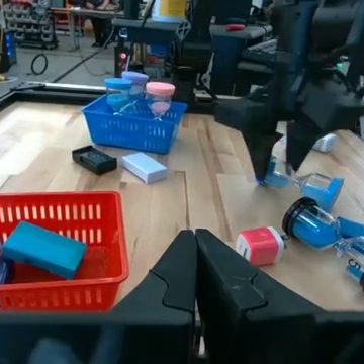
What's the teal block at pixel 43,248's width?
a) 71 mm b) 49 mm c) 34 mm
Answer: c) 34 mm
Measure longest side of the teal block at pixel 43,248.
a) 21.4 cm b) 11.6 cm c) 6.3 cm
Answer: c) 6.3 cm
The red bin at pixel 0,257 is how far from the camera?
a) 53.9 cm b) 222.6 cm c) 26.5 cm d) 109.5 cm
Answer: c) 26.5 cm
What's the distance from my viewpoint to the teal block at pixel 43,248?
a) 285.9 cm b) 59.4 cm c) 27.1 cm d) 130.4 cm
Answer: c) 27.1 cm
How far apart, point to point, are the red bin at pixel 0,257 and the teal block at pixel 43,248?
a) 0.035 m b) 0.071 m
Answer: a) 0.035 m
